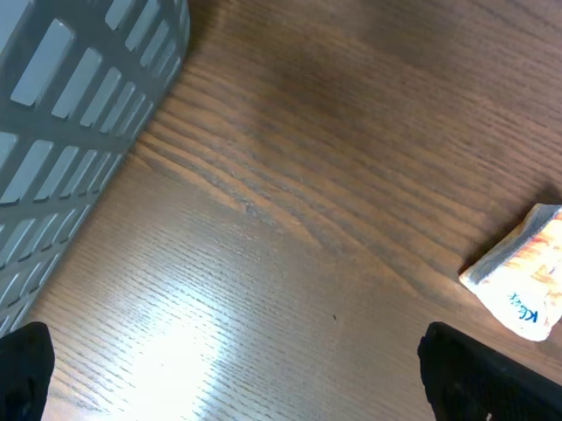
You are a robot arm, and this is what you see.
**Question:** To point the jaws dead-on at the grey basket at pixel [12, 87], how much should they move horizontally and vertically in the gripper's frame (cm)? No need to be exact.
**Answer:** It's 6 cm to the left and 6 cm up.

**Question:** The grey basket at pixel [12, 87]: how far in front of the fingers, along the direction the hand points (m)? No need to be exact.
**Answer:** Close to 0.04 m.

